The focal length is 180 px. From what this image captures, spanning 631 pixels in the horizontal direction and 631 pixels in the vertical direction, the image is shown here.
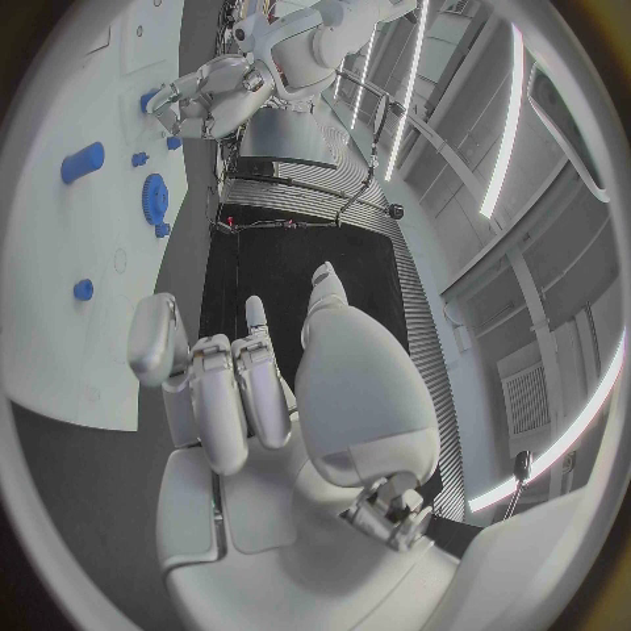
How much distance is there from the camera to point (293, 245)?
1127mm

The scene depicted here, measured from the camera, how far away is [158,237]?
0.217 metres

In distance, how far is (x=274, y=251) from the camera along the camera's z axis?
106.0cm

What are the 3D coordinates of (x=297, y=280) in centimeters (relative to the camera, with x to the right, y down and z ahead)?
(-7.2, -17.3, 105.8)

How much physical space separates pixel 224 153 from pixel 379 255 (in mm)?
1295

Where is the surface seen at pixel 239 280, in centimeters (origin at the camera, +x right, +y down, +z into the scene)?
(-38.7, -15.9, 93.2)

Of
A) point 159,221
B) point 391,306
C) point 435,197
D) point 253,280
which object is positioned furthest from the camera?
point 435,197

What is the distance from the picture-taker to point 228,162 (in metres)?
0.702

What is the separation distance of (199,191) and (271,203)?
0.778 m

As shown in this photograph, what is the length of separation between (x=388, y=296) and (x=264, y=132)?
1.215 metres

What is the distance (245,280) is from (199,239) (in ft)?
1.535

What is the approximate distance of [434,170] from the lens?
216.4 cm

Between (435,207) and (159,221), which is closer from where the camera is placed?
(159,221)

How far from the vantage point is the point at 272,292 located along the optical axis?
0.980m

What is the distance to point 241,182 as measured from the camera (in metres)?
1.081

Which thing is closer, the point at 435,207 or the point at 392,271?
the point at 392,271

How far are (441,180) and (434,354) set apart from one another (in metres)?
2.431

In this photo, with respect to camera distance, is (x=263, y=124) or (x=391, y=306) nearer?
(x=263, y=124)

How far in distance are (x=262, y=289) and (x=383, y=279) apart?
0.962m

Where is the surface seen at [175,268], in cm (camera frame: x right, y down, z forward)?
(-28.8, -8.2, 31.3)

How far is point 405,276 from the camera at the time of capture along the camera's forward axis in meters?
1.527

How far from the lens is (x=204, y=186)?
45.1cm

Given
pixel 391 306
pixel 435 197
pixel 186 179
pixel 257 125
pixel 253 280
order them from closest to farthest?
pixel 186 179
pixel 257 125
pixel 253 280
pixel 391 306
pixel 435 197
